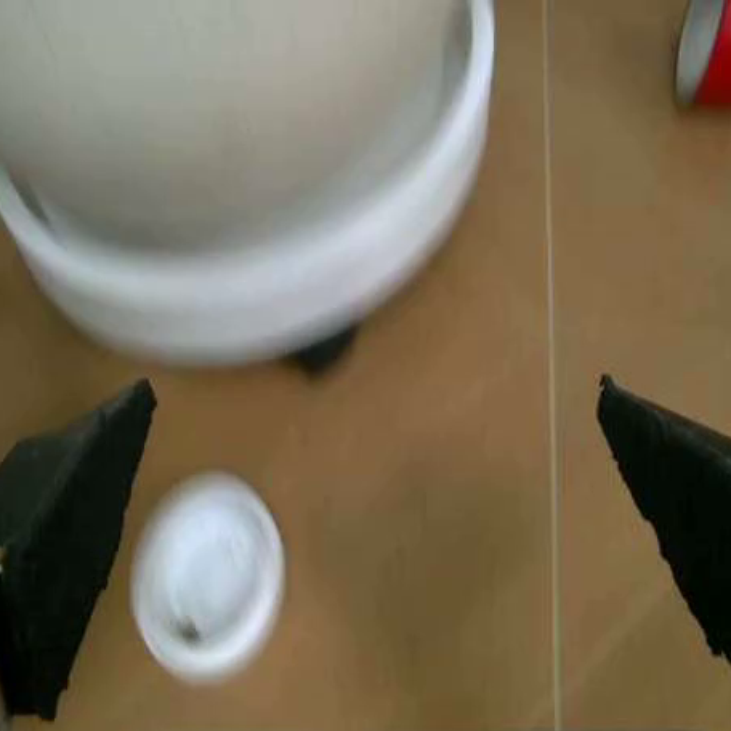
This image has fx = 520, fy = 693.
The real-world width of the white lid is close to 9.9 cm.
